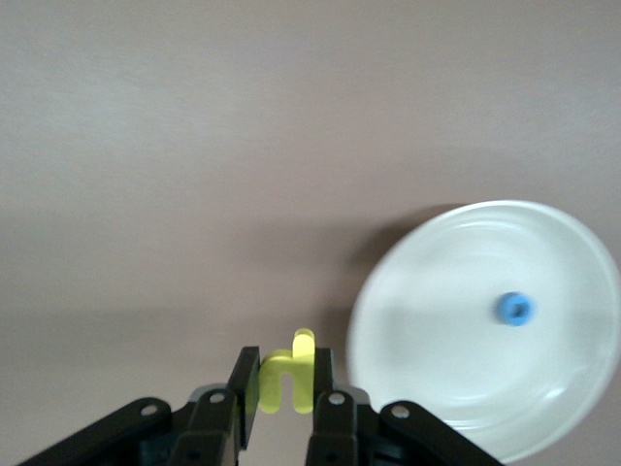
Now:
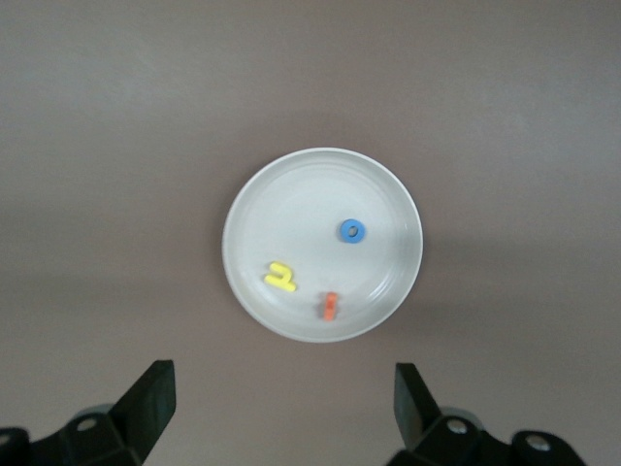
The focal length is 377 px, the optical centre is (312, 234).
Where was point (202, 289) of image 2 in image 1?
hidden
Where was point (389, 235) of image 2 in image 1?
[565, 309]
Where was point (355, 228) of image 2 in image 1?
[520, 305]
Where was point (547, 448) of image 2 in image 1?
on the gripper
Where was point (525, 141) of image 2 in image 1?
out of view
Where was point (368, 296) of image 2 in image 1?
[534, 392]
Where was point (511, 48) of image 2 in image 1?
out of view
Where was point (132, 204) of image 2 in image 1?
[209, 291]
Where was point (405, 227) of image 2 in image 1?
[590, 299]
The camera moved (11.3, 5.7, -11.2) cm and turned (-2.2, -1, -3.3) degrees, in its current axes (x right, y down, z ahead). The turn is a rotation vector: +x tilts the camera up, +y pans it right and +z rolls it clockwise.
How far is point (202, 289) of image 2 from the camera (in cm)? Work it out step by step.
Same point in image 1: hidden, so can't triangulate
Depth by eye ~ 40.2 cm
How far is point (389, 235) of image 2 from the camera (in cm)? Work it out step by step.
Same point in image 1: (565, 309)
Lens distortion: small
With the camera's turn undone = (565, 309) rotated by (2.2, 1, 3.3) degrees = (568, 310)
Parallax in x = 568 - 389 = 179 px
Pixels from centre = 568 - 312 = 256 px
Depth = (focal length * move right - pixels from centre * move ahead) / parallax = (377 * 11.3 - 256 * (-11.2)) / 179 = (4260.1 - (-2867.2)) / 179 = 7127.3 / 179 = 39.8 cm
